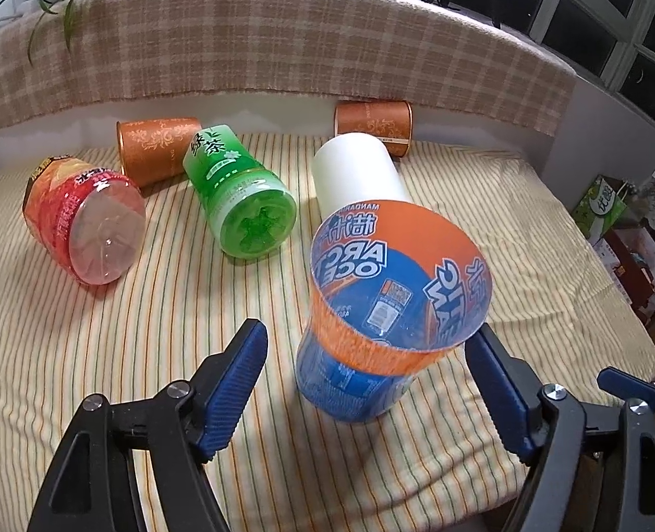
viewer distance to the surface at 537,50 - 301 millimetres
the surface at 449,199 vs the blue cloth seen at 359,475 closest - no blue cloth in view
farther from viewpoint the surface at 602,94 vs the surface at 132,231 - the surface at 602,94
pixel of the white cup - 357,168
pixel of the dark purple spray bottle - dark purple spray bottle not found
